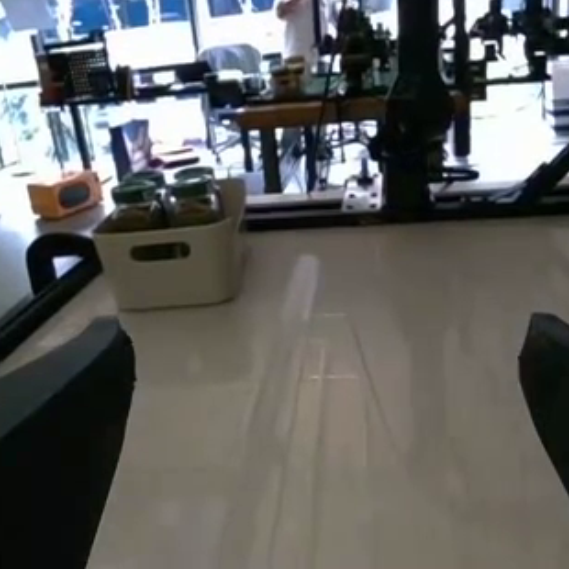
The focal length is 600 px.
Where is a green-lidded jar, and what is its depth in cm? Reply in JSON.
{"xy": [195, 208], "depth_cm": 67.1}
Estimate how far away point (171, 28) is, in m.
3.888
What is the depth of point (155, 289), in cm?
60.8
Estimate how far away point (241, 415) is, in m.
0.431
